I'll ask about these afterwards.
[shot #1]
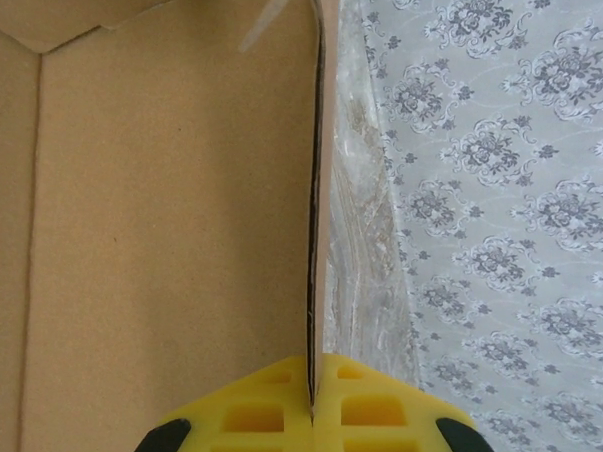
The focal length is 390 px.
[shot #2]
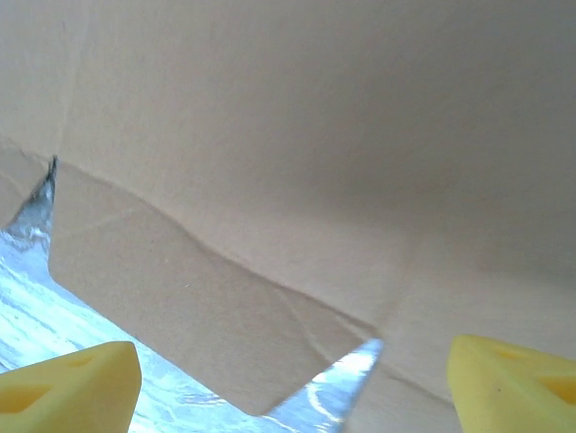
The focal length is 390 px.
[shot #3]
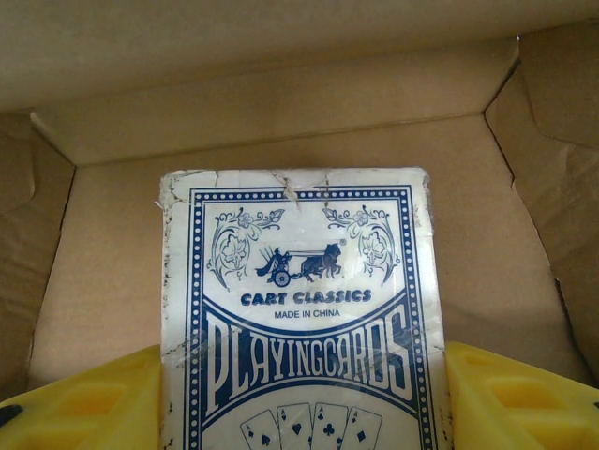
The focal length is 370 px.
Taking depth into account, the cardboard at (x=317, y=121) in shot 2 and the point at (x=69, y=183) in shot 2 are 12.2 centimetres apart.
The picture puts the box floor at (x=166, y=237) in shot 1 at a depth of 14.6 centimetres.
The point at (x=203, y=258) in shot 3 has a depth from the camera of 8.5 centimetres.
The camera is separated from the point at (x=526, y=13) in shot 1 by 29.7 centimetres.
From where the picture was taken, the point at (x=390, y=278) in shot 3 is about 8.6 centimetres away.
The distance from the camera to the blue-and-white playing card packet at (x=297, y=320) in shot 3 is 8.3 centimetres.
